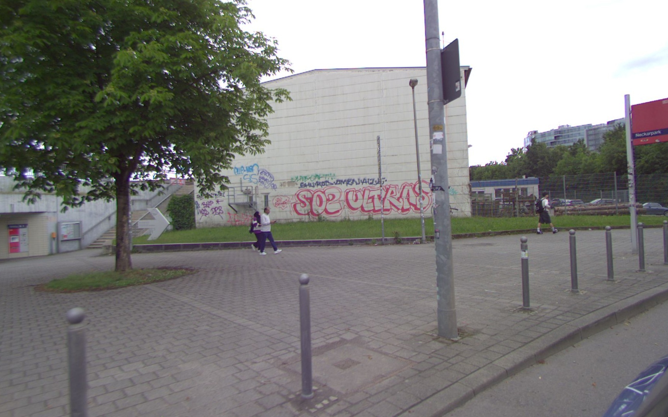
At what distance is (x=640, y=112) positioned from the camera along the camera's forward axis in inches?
380

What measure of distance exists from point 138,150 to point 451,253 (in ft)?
30.4

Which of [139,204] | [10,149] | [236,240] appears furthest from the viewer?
[139,204]

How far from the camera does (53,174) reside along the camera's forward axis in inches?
430

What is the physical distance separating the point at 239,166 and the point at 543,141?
65647 mm

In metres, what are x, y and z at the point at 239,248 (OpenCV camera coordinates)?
(-4.18, 1.71, 16.94)

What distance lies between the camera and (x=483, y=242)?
14284 mm

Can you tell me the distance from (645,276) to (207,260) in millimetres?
11830

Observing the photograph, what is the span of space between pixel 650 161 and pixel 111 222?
57.4 meters

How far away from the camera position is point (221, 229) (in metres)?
22.2

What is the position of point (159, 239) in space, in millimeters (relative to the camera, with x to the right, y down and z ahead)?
(-8849, 1518, 19416)

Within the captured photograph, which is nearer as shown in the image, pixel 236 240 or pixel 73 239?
pixel 236 240

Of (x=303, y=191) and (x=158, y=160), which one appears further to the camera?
(x=303, y=191)

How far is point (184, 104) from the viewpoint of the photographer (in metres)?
9.14

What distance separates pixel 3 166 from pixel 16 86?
9.62ft

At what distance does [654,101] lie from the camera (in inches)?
372

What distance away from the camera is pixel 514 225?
1719cm

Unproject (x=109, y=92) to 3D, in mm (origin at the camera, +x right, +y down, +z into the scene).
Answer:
(-4340, -2164, 7322)

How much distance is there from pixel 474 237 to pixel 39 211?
78.7 feet

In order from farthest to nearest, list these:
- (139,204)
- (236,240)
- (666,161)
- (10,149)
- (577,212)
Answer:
(666,161), (139,204), (577,212), (236,240), (10,149)

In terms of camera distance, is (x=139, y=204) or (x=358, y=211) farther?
(x=139, y=204)

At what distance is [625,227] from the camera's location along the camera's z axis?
57.1 feet

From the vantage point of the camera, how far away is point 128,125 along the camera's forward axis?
361 inches
